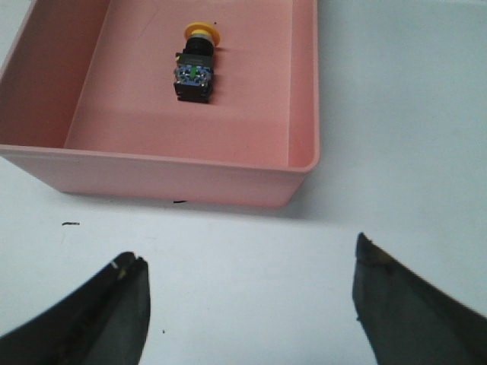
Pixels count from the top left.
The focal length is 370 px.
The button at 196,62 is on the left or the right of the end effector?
Left, judging by the image.

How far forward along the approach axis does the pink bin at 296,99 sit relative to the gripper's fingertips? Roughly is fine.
Roughly 0.27m ahead of the tips.

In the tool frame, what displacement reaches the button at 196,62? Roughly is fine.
It's 0.05m to the left, 0.04m up and 0.30m forward in the gripper's frame.

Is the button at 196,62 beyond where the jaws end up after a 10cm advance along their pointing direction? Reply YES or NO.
YES

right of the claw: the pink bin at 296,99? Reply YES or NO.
YES

